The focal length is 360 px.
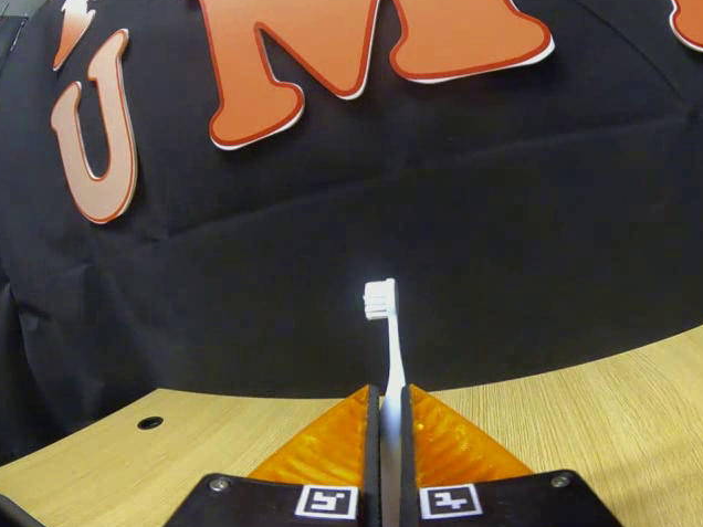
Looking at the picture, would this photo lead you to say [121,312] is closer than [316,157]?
No

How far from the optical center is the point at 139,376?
1.911 feet

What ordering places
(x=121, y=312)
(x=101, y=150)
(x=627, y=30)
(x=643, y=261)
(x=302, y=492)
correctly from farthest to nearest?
(x=121, y=312) → (x=101, y=150) → (x=643, y=261) → (x=627, y=30) → (x=302, y=492)

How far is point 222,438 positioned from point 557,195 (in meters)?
0.550

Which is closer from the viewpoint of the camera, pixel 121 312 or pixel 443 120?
pixel 443 120

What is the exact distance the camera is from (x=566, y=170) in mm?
279

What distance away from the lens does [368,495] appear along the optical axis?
71mm

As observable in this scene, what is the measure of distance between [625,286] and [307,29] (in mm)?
463

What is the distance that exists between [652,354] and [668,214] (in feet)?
0.663

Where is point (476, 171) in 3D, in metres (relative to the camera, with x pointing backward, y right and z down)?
(-0.307, 0.117, -0.097)

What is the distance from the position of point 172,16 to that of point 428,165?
0.404m

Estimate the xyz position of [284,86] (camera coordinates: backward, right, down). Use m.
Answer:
(-0.319, -0.073, -0.204)

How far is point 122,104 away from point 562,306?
2.140 feet

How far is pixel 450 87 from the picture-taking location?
0.277m

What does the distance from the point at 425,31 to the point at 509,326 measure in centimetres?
36.4

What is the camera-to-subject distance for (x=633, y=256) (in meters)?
0.291

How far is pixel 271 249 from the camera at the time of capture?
41.5 cm

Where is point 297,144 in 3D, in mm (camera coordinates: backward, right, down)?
(-346, -58, -139)

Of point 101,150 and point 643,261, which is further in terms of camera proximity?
point 101,150

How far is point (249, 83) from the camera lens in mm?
327

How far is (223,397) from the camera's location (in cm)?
58.7

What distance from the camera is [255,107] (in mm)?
339

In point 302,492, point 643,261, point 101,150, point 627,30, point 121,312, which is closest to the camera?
point 302,492
